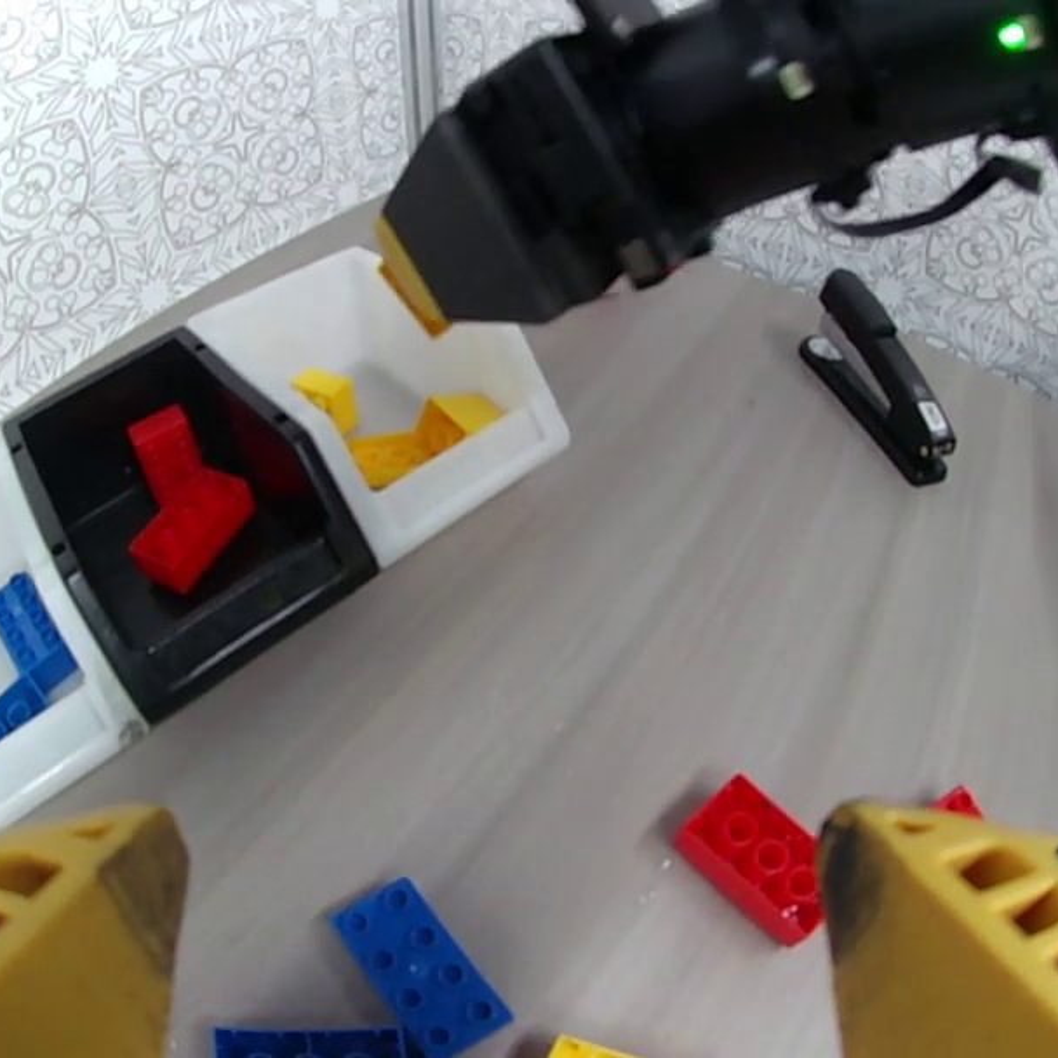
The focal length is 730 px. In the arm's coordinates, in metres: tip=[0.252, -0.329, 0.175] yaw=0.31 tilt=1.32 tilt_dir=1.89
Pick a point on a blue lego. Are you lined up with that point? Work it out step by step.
Blue lego: pixel (444, 1004)
Spot straight below the gripper: (503, 1002)
Error right in the picture ≈ -0.019 m
Error up in the picture ≈ -0.001 m
Picture right, in the arm's axes = (cos(yaw), sin(yaw)) = (cos(0.31), sin(0.31)) = (0.952, 0.305)
Picture up, in the arm's axes = (-sin(yaw), cos(yaw)) = (-0.305, 0.952)
Move = error right × picture right + error up × picture up = -0.019 × (0.952, 0.305) + (-0.001) × (-0.305, 0.952) = (-0.018, -0.007) m
New position = tip + move = (0.252, -0.329) + (-0.018, -0.007) = (0.234, -0.336) m
Length of the move = √((-0.018)² + (-0.007)²) = 0.019 m
Lined up (within 0.02 m)? 0.019 < 0.02, so yes
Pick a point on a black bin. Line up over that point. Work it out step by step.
Black bin: pixel (300, 555)
Spot straight below the gripper: (503, 1002)
Error right in the picture ≈ -0.081 m
Error up in the picture ≈ 0.169 m
Picture right, in the arm's axes = (cos(yaw), sin(yaw)) = (cos(0.31), sin(0.31)) = (0.952, 0.305)
Picture up, in the arm's axes = (-sin(yaw), cos(yaw)) = (-0.305, 0.952)
Move = error right × picture right + error up × picture up = -0.081 × (0.952, 0.305) + 0.169 × (-0.305, 0.952) = (-0.129, 0.136) m
New position = tip + move = (0.252, -0.329) + (-0.129, 0.136) = (0.123, -0.193) m
Length of the move = √((-0.129)² + 0.136²) = 0.187 m
Lined up already (within 0.02 m)? 0.187 ≥ 0.02, so no
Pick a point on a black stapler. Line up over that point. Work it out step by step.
Black stapler: pixel (903, 416)
Spot straight below the gripper: (503, 1002)
Error right in the picture ≈ 0.242 m
Error up in the picture ≈ 0.279 m
Picture right, in the arm's axes = (cos(yaw), sin(yaw)) = (cos(0.31), sin(0.31)) = (0.952, 0.305)
Picture up, in the arm's axes = (-sin(yaw), cos(yaw)) = (-0.305, 0.952)
Move = error right × picture right + error up × picture up = 0.242 × (0.952, 0.305) + 0.279 × (-0.305, 0.952) = (0.145, 0.339) m
New position = tip + move = (0.252, -0.329) + (0.145, 0.339) = (0.397, 0.010) m
Length of the move = √(0.145² + 0.339²) = 0.369 m
Lined up already (within 0.02 m)? 0.369 ≥ 0.02, so no
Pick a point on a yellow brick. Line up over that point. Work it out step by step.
Yellow brick: pixel (381, 449)
Spot straight below the gripper: (503, 1002)
Error right in the picture ≈ -0.060 m
Error up in the picture ≈ 0.270 m
Picture right, in the arm's axes = (cos(yaw), sin(yaw)) = (cos(0.31), sin(0.31)) = (0.952, 0.305)
Picture up, in the arm's axes = (-sin(yaw), cos(yaw)) = (-0.305, 0.952)
Move = error right × picture right + error up × picture up = -0.060 × (0.952, 0.305) + 0.270 × (-0.305, 0.952) = (-0.139, 0.239) m
New position = tip + move = (0.252, -0.329) + (-0.139, 0.239) = (0.113, -0.090) m
Length of the move = √((-0.139)² + 0.239²) = 0.276 m
Lined up already (within 0.02 m)? 0.276 ≥ 0.02, so no
